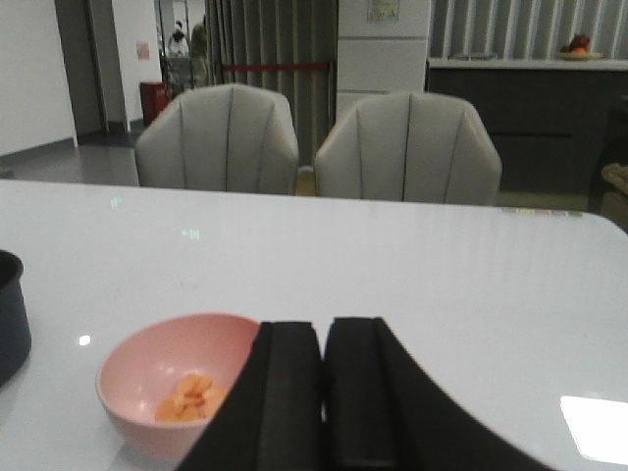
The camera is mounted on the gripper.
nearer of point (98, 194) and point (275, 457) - Point (275, 457).
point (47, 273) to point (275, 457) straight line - 64.7 cm.
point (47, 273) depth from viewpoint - 62.7 cm.
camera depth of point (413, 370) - 9.1 cm.
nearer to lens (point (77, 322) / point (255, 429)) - Point (255, 429).
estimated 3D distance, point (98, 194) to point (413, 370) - 96.3 cm.
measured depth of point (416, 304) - 55.5 cm.
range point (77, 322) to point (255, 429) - 50.4 cm.
